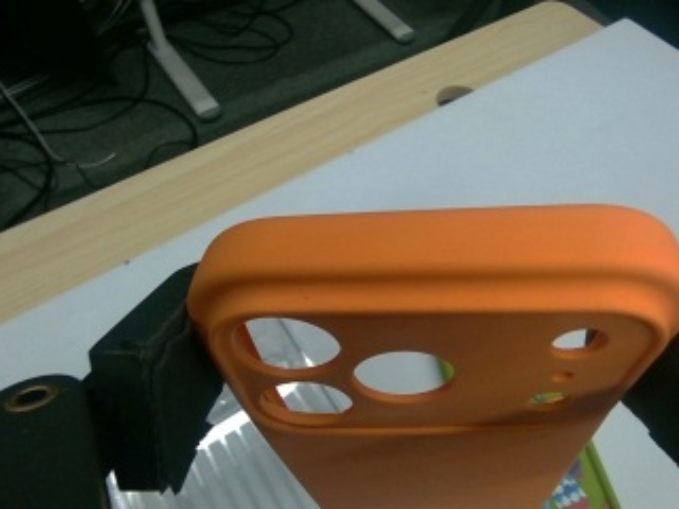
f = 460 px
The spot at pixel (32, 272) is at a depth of 37.3 cm.
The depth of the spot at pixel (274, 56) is 152.8 cm.
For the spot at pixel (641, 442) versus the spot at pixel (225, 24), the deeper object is the spot at pixel (225, 24).
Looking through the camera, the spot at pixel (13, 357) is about 31.4 cm away.
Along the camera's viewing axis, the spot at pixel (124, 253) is 38.1 cm out.
